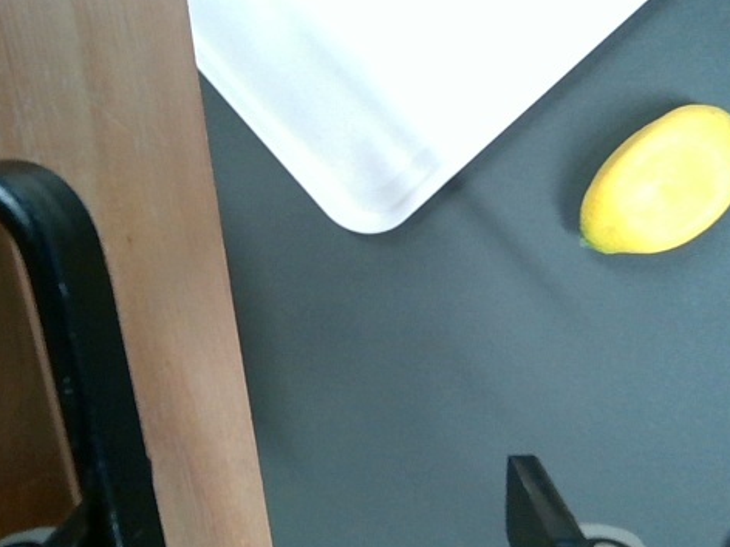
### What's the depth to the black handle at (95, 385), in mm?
The black handle at (95, 385) sits about 111 mm away.

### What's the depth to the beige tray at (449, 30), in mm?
The beige tray at (449, 30) sits about 319 mm away.

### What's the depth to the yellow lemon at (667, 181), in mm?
The yellow lemon at (667, 181) sits about 274 mm away.

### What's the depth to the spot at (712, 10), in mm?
The spot at (712, 10) sits about 283 mm away.

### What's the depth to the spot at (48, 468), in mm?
The spot at (48, 468) sits about 141 mm away.

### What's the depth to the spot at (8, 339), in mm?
The spot at (8, 339) sits about 133 mm away.

